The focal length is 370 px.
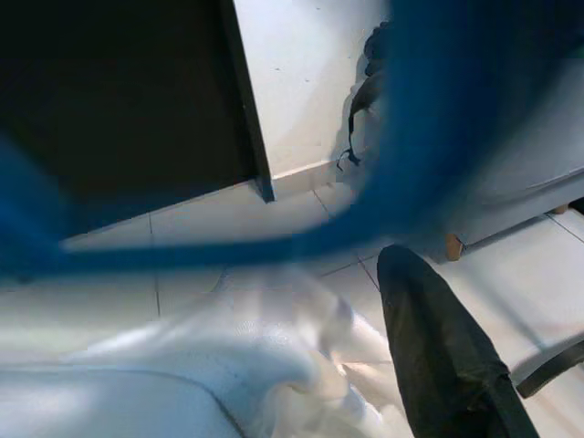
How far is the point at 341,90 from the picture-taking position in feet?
3.398

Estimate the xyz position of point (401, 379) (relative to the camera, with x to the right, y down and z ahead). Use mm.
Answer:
(24, 36, 81)

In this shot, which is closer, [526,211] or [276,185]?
[526,211]

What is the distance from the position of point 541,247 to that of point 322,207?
59.7cm

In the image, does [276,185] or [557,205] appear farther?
[276,185]

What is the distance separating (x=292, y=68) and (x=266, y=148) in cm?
23.1

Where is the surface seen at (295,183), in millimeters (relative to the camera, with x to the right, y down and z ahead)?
(14, -93, 1177)

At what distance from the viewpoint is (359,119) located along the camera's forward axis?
1.002 m

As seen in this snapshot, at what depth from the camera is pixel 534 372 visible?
694mm

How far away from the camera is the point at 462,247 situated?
3.086 feet

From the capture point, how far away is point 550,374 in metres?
0.674

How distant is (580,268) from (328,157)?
719 mm

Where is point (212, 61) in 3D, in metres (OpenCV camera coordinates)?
(-0.201, -0.388, 0.950)

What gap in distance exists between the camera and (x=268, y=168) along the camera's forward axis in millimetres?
1115

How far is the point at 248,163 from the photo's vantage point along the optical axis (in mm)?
1198

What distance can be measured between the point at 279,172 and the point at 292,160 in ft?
0.183

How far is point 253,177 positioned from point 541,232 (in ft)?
2.832

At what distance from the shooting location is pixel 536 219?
40.62 inches

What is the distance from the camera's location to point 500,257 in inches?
37.37

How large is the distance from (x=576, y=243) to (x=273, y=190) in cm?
83.8

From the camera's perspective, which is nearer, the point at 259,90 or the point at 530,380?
the point at 530,380
